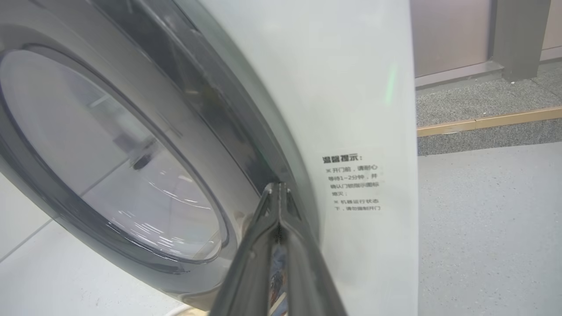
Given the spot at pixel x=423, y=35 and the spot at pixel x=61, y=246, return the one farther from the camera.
The spot at pixel x=61, y=246
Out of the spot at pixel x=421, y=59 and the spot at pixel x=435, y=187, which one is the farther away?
The spot at pixel x=421, y=59
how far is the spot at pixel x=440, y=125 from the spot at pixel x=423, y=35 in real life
39.5cm
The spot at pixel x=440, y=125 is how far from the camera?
72.2cm
